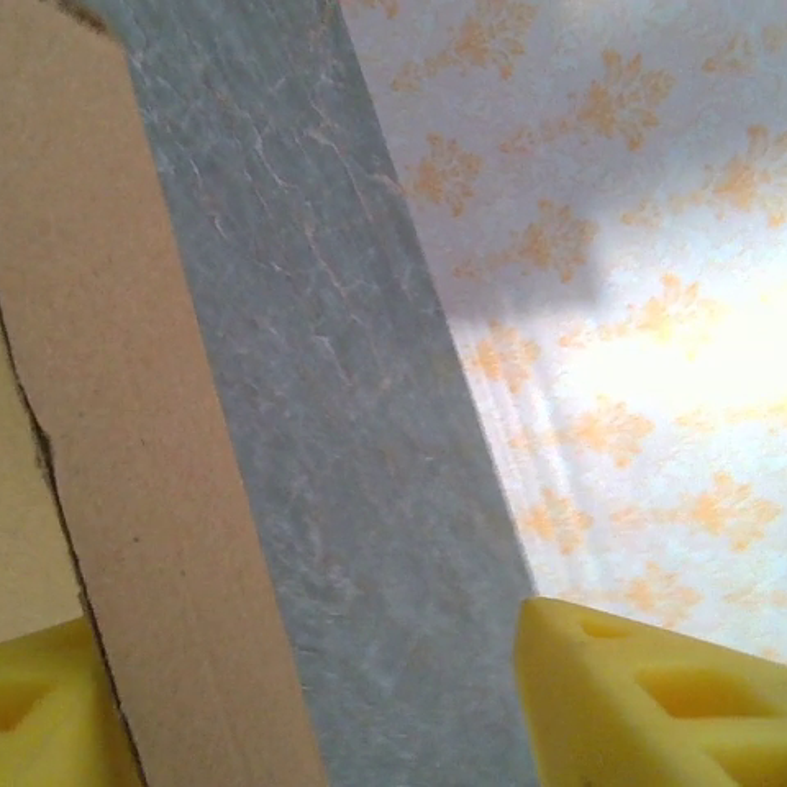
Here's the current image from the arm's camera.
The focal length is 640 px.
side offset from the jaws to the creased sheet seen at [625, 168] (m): 0.183 right
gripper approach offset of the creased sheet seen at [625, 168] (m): 0.354
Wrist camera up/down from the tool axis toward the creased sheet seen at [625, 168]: up
